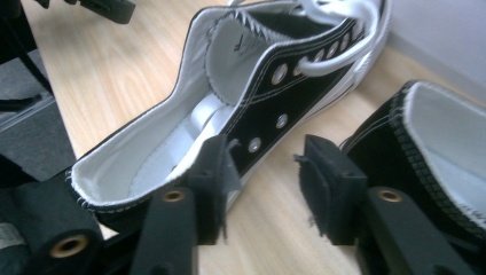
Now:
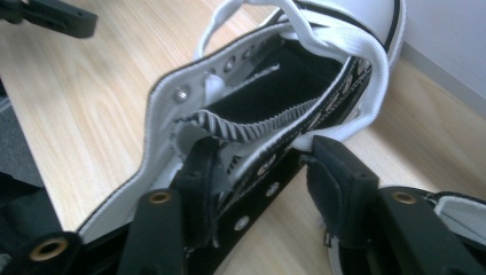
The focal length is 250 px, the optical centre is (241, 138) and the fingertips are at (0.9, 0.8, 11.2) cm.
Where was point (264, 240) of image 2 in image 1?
[271, 186]
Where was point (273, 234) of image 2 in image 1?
[279, 180]
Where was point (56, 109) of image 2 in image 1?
[88, 82]
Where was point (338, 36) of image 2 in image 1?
[339, 5]
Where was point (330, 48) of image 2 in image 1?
[331, 16]
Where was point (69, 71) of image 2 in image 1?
[102, 54]
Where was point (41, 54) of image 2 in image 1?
[80, 41]
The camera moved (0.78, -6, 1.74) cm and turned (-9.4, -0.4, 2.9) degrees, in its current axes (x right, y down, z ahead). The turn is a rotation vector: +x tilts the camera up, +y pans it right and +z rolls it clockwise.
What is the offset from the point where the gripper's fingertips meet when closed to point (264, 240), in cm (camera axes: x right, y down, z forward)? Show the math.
Match in image 1: (271, 186)
Lens distortion: small
Without the rotation = (271, 186) rotated by (9.4, 0.4, -2.9) degrees = (274, 143)
Disparity in y = 143 − 240 = -97 px
Pixels from centre = 143 − 138 = 5 px
Depth = (focal length × move down − pixels from centre × move ahead) ÷ disparity = (250 × (-6) − 5 × 1.74) ÷ (-97) = (-1500 − 8.7) ÷ (-97) = -1508.7 ÷ (-97) = 15.6 cm
Right of the camera = (x − centre x) × depth ÷ focal length = (264 − 241) × 15.6 ÷ 250 = 1.4 cm
Down from the camera = (y − centre y) × depth ÷ focal length = (240 − 138) × 15.6 ÷ 250 = 6.4 cm
From the fingertips = (right, down, depth) − fingertips = (1.4, 6.4, 15.6) − (0.9, 0.8, 11.2) = (0.5, 5.6, 4.4) cm
Between the fingers? no
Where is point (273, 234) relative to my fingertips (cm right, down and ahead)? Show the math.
Match in image 1: (279, 180)
Lens distortion: small
Without the rotation = (279, 180) rotated by (9.4, 0.4, -2.9) degrees = (281, 137)
Disparity in y = 137 − 234 = -97 px
Pixels from centre = 137 − 138 = -1 px
Depth = (focal length × move down − pixels from centre × move ahead) ÷ disparity = (250 × (-6) − (-1) × 1.74) ÷ (-97) = (-1500 − (-1.74)) ÷ (-97) = -1498.26 ÷ (-97) = 15.4 cm
Right of the camera = (x − centre x) × depth ÷ focal length = (273 − 241) × 15.4 ÷ 250 = 2.0 cm
Down from the camera = (y − centre y) × depth ÷ focal length = (234 − 138) × 15.4 ÷ 250 = 5.9 cm
From the fingertips = (right, down, depth) − fingertips = (2.0, 5.9, 15.4) − (0.9, 0.8, 11.2) = (1.1, 5.1, 4.2) cm
Between the fingers? no
